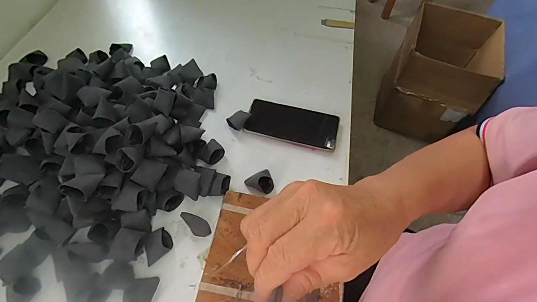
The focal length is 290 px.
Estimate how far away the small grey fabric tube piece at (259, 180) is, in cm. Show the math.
Opposite edges: (244, 184), (270, 174)
Physical size across the view ≈ 4.2 cm
Size in pixels = √((270 − 244)² + (184 − 174)²) = 28 px
Distance = focal length × physical size ÷ size in pixels = 290 × 4.2 ÷ 28 = 43.5 cm
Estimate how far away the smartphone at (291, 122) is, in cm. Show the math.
Opposite edges: (247, 119), (336, 138)
Physical size across the view ≈ 16.3 cm
Size in pixels = √((336 − 247)² + (138 − 119)²) = 91 px
Distance = focal length × physical size ÷ size in pixels = 290 × 16.3 ÷ 91 = 51.9 cm
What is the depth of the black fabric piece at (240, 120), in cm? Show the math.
Opposite edges: (243, 111), (231, 128)
Physical size across the view ≈ 3.6 cm
Size in pixels = √((243 − 231)² + (128 − 111)²) = 21 px
Distance = focal length × physical size ÷ size in pixels = 290 × 3.6 ÷ 21 = 49.7 cm
